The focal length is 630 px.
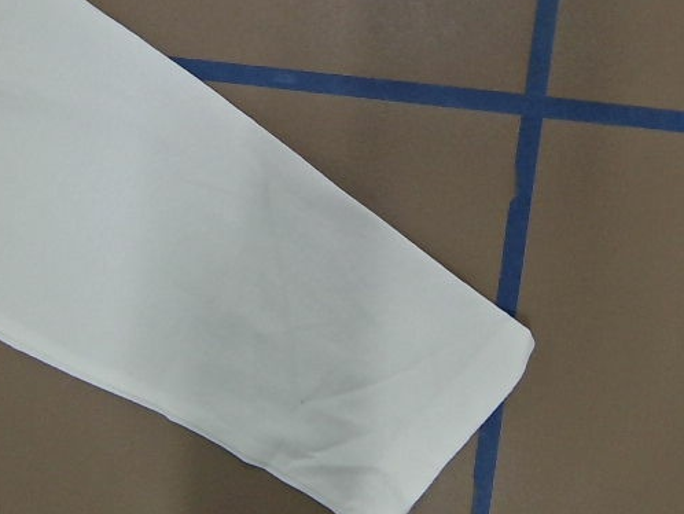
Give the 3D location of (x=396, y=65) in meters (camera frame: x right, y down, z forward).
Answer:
(0.026, -0.093, 0.306)

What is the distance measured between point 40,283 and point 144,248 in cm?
5.7

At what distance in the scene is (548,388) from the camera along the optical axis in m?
0.305

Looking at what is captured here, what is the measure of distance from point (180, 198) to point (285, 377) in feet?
0.337

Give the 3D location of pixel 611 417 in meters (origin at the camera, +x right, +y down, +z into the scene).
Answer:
(0.128, 0.076, 0.303)

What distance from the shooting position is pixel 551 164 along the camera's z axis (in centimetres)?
30.2

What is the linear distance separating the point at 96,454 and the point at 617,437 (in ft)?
0.841

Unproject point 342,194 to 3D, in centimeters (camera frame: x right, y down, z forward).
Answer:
(0.0, -3.0, 30.8)

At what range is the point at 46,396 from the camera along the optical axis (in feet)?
1.063

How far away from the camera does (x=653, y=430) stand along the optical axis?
30.2 centimetres

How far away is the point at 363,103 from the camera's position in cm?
30.8

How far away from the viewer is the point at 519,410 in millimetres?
306

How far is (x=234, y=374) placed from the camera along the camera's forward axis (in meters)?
0.315

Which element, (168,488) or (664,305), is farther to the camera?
(168,488)

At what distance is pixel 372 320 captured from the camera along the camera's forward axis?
30.9 cm

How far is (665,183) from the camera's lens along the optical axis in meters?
0.298

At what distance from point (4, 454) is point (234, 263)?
0.156 metres

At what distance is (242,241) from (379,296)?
0.239 ft

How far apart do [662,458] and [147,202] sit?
0.277m
